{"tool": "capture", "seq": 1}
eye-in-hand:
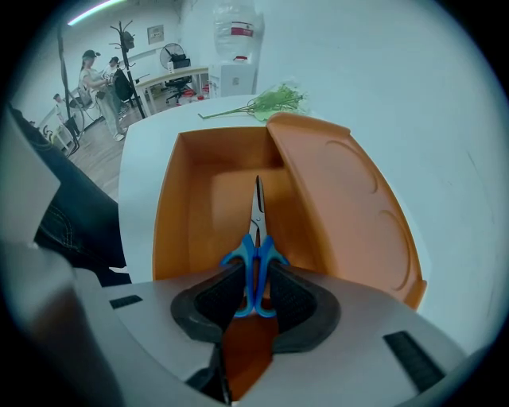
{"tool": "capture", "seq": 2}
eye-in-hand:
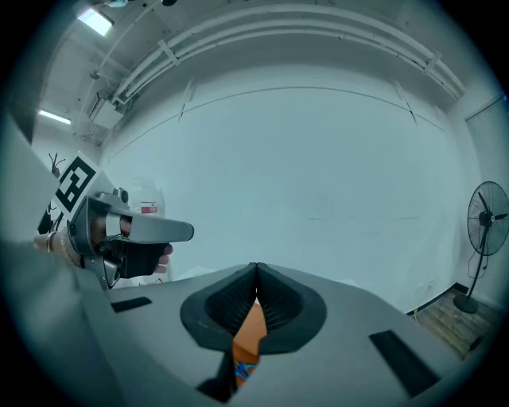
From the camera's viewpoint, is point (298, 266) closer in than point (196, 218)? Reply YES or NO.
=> YES
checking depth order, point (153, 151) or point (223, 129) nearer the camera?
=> Out of point (153, 151) and point (223, 129), closest to the camera is point (223, 129).
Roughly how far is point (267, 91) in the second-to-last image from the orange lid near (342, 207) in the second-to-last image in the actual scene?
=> Going straight from point (267, 91) in the second-to-last image to the orange lid near (342, 207) in the second-to-last image covers 31.1 cm.
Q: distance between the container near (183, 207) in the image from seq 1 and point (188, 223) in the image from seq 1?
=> Between the container near (183, 207) in the image from seq 1 and point (188, 223) in the image from seq 1, the distance is 2.0 cm.
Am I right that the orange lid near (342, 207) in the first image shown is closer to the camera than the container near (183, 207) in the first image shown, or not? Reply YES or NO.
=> YES
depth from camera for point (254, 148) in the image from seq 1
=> The distance from the camera to point (254, 148) in the image from seq 1 is 14.5 cm.
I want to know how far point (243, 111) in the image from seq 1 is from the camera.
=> Seen from the camera, point (243, 111) in the image from seq 1 lies at a depth of 25.5 cm.
